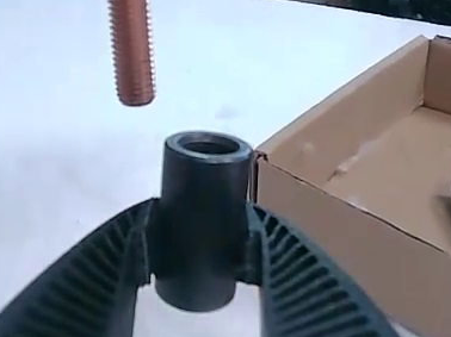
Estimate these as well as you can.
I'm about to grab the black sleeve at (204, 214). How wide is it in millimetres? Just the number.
22
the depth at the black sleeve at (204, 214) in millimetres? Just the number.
116
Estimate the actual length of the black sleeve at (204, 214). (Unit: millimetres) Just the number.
42
